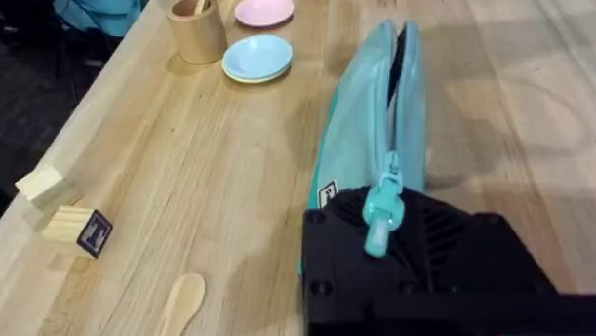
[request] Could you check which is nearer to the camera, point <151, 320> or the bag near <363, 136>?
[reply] The bag near <363, 136>.
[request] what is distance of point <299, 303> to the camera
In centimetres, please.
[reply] 24.5 centimetres.
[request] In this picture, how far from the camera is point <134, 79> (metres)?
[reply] 0.416 metres.
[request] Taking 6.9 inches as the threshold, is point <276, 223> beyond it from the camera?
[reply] Yes.
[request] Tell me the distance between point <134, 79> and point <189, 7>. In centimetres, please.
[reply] 10.5 centimetres.
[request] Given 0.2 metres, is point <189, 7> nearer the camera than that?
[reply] No.
